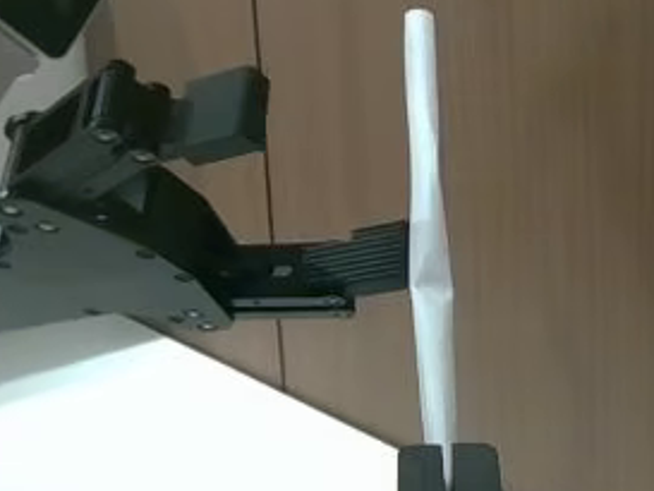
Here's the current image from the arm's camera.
Tell me the distance between the camera and the surface at x=164, y=365. Roughly is fine. The surface at x=164, y=365 sits about 86 cm away.
What's the camera's distance to the surface at x=609, y=154? Roughly is fine. I'd say 47 cm.
How far away does the surface at x=264, y=415 sit from the point where this was shot? Roughly is fine. Estimated at 74 cm.
Estimate the camera's range to the surface at x=341, y=180. Roughly is fine. Its depth is about 68 cm.
